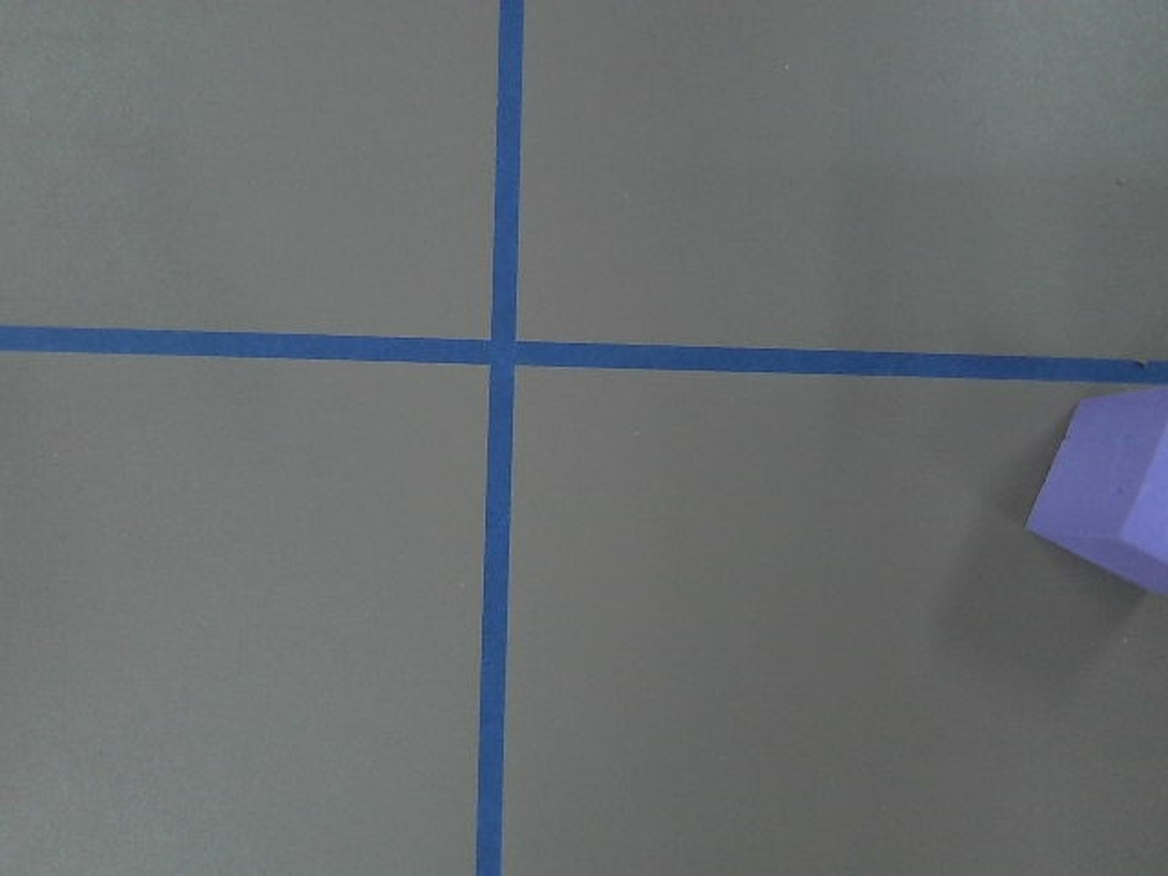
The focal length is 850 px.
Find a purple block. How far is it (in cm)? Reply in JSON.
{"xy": [1101, 506], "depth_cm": 30.3}
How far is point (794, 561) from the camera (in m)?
0.347
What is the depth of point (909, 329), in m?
0.350
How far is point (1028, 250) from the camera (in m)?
0.352
